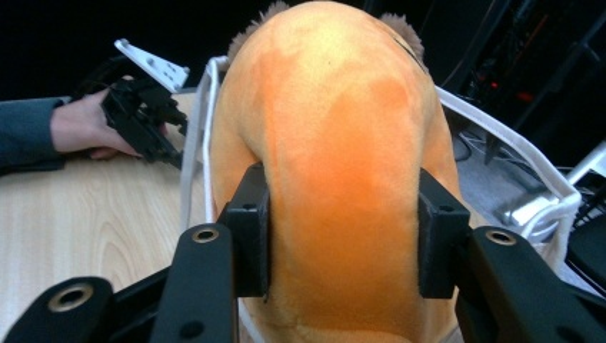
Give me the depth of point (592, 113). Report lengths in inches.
58.2
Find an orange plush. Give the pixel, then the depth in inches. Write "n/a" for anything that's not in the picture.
(343, 143), 3.0 inches
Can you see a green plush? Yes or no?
No
